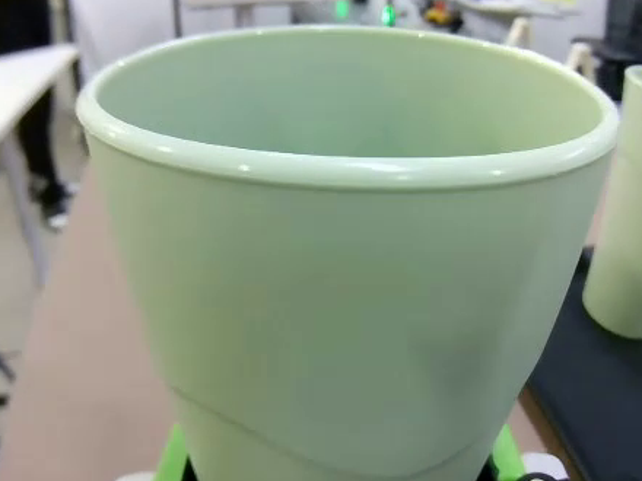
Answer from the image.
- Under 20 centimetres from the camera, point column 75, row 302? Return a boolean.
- false
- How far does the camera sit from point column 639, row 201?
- 26.2 centimetres
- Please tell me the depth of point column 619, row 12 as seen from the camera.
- 259.5 centimetres
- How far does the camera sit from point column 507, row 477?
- 10.0 centimetres
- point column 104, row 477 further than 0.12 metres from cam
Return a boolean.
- true
